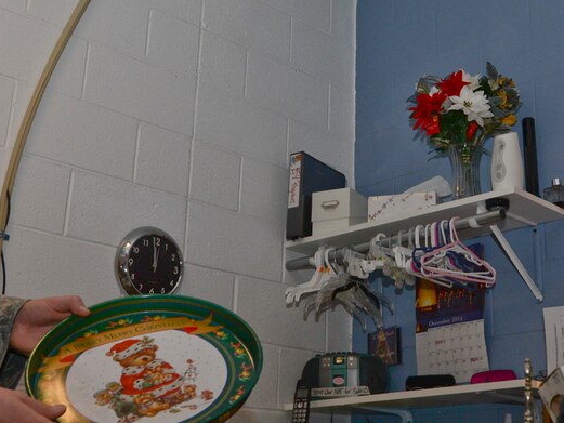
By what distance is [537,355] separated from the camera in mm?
2875

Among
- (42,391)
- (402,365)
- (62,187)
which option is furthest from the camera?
(402,365)

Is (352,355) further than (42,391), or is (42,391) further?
(352,355)

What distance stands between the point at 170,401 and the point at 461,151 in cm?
215

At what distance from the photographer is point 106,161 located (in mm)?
2920

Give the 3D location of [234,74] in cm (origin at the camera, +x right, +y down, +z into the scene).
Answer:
(-18, -53, 342)

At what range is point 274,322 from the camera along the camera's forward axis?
10.8ft

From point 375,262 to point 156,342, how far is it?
203 centimetres

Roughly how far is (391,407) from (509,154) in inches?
39.1

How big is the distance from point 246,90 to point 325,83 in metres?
0.47

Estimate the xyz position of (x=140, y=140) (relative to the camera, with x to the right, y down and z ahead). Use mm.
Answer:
(-489, -246, 3036)

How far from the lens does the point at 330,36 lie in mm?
3888

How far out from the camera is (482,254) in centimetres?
312

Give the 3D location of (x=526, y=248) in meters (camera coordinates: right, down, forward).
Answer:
(0.84, 0.13, 3.02)

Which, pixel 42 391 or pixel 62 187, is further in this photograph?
pixel 62 187

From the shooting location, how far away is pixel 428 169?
3427 mm

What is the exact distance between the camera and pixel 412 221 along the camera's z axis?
307cm

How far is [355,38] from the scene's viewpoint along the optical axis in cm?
400

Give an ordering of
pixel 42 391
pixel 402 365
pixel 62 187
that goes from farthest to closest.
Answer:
pixel 402 365 → pixel 62 187 → pixel 42 391

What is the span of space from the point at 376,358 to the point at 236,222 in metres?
0.71

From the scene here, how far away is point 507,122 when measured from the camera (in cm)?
310

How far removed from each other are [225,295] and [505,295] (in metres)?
0.98

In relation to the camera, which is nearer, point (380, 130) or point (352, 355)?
point (352, 355)
